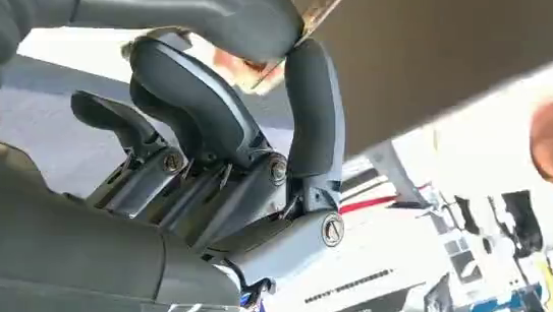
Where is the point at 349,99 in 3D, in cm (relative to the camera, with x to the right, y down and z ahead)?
(5.4, -4.2, 32.2)

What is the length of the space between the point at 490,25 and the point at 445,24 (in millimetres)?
30

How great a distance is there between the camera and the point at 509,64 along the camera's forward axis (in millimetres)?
262

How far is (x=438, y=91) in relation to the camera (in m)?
0.284

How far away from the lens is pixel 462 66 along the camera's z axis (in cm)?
28.0

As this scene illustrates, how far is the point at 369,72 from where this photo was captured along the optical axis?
12.57 inches

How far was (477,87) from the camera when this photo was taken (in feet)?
0.885

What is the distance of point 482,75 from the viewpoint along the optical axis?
27.0 centimetres

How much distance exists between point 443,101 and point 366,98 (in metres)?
0.056

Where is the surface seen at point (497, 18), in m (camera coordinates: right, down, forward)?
(0.144, -0.090, 0.275)

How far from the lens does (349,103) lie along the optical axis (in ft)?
1.052

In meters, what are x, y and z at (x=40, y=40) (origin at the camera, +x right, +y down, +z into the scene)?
(-0.240, -0.118, 0.456)

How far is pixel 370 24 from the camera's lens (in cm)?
33.2

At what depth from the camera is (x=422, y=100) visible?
0.947 feet

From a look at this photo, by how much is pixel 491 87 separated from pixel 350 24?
12.4cm
